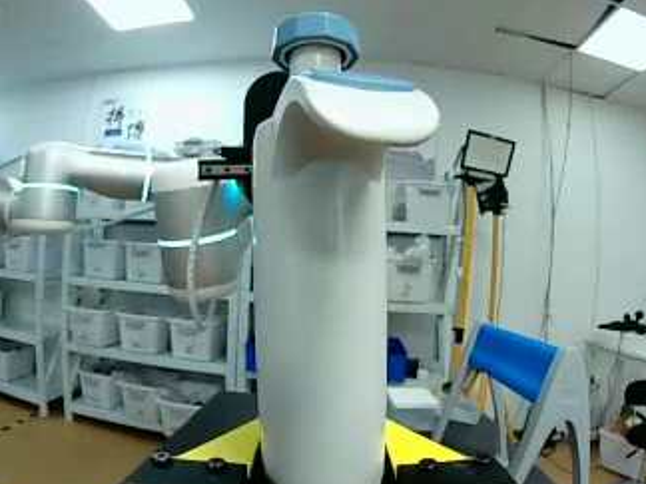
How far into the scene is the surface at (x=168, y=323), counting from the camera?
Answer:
2.4 m
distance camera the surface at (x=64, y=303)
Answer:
2.2 m
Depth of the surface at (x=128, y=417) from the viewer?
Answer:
2.2 m
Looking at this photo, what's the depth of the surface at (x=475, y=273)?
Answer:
2.6 m
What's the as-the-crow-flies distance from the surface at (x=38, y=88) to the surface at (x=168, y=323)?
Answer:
2.6 m
